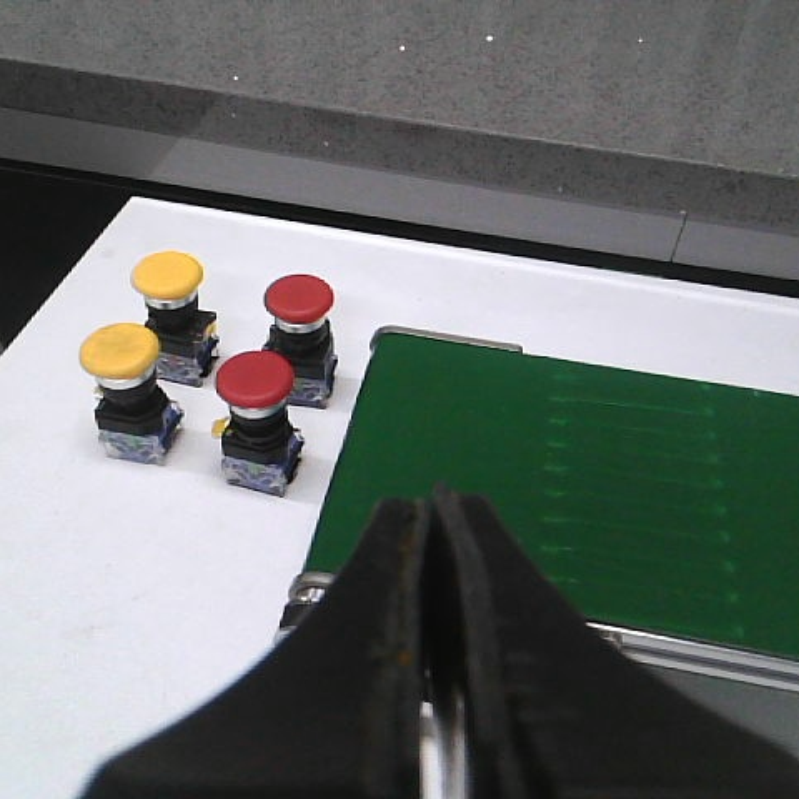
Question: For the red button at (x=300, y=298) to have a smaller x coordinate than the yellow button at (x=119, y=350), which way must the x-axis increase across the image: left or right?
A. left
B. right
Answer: A

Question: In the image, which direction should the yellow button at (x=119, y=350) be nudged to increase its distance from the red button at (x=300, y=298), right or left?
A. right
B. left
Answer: B

